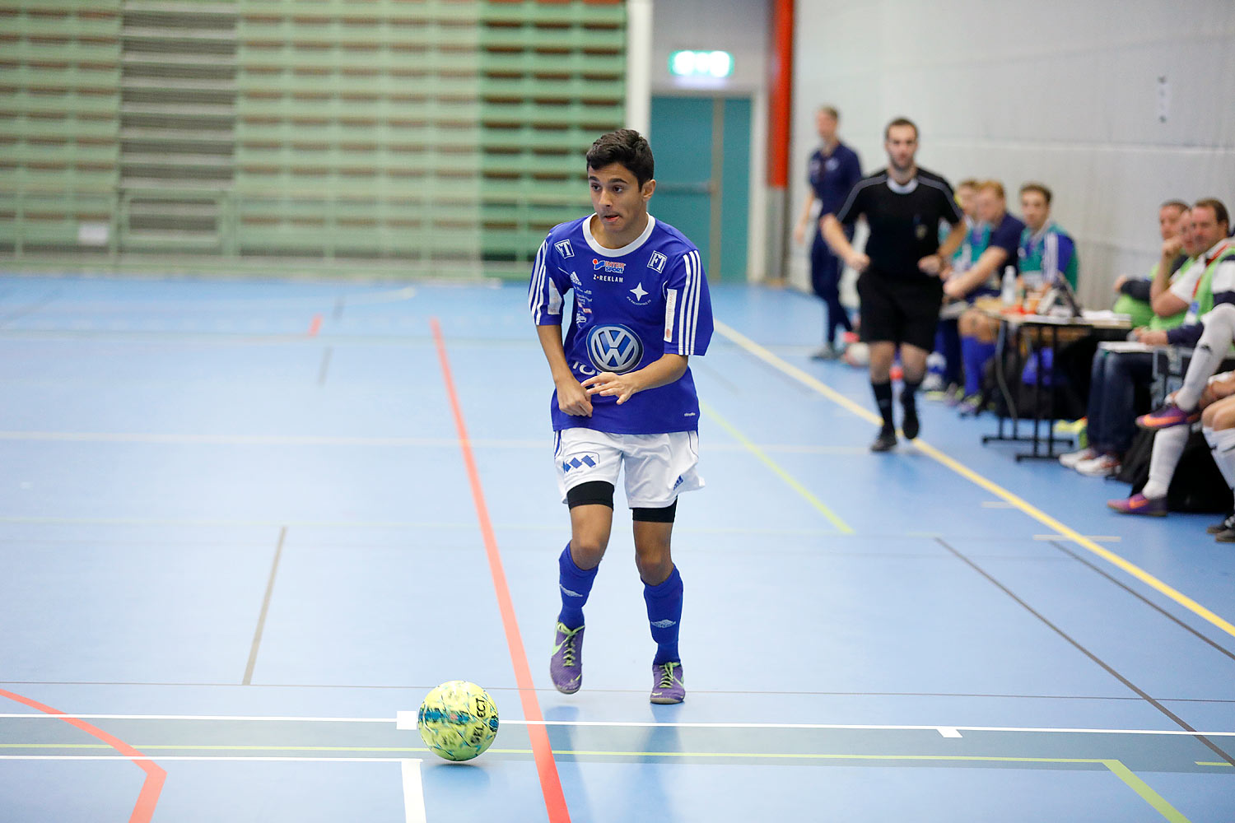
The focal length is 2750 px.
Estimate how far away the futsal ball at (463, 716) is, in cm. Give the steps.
Endpoints: (417, 721), (499, 721)
Real size ≈ 24.3 cm
Size in pixels = 499 − 417 = 82 px
Depth = focal length × real size ÷ size in pixels = 2750 × 24.3 ÷ 82 = 814.9 cm
